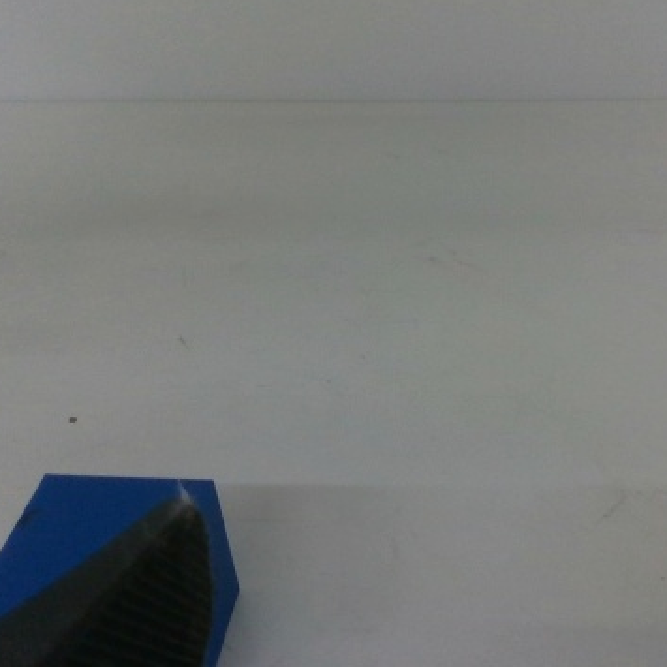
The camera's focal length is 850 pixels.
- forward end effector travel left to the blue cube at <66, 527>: 10.7 centimeters
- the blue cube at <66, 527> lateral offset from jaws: 10.8 centimeters to the left
